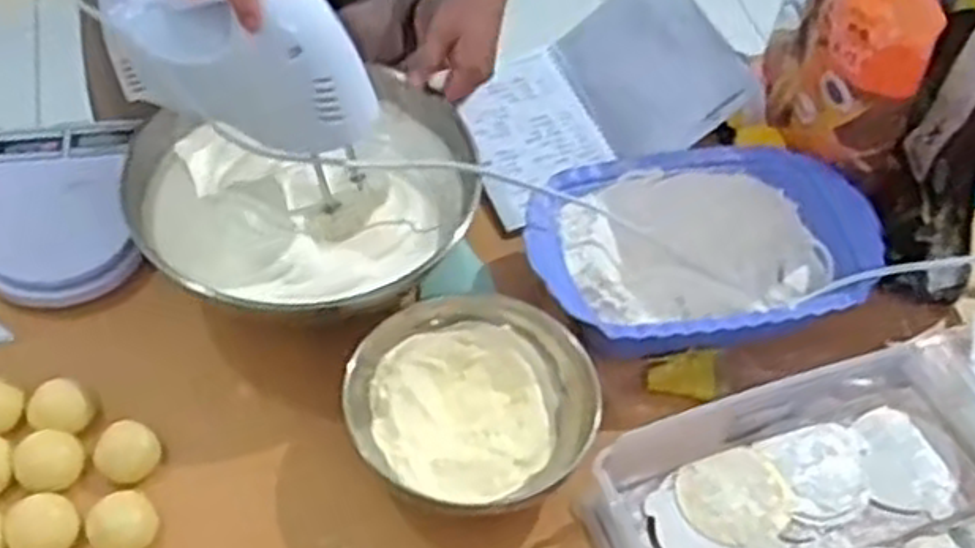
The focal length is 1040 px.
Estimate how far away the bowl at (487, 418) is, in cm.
72.6
